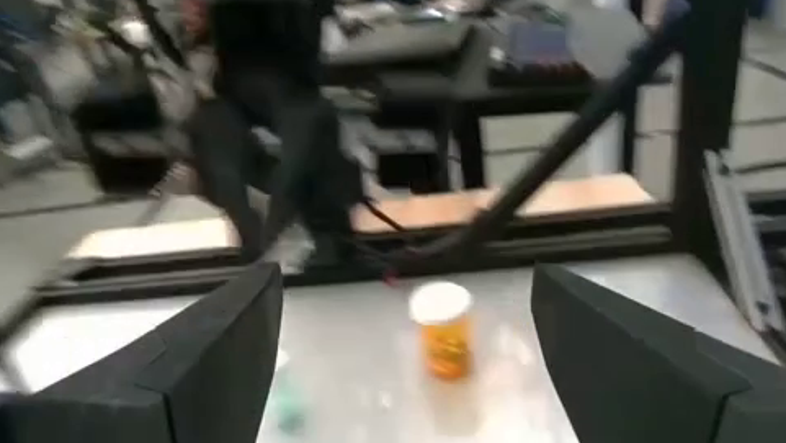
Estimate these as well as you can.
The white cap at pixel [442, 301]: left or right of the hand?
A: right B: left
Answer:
A
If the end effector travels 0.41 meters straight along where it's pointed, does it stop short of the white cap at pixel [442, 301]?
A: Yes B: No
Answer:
B
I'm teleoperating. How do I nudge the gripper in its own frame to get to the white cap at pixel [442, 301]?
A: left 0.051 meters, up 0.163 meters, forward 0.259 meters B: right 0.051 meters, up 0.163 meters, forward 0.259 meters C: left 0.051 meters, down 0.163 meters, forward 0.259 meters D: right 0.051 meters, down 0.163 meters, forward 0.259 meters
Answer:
D
